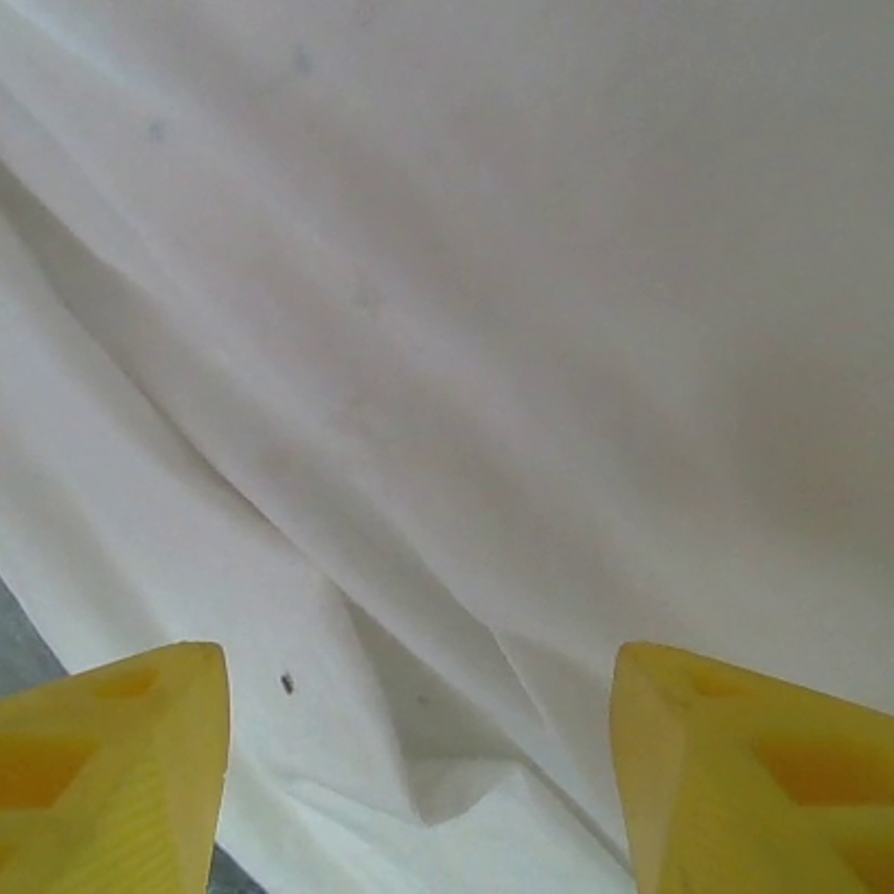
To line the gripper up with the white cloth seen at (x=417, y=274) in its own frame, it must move 32 mm up.
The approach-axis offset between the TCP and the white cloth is 43 mm.
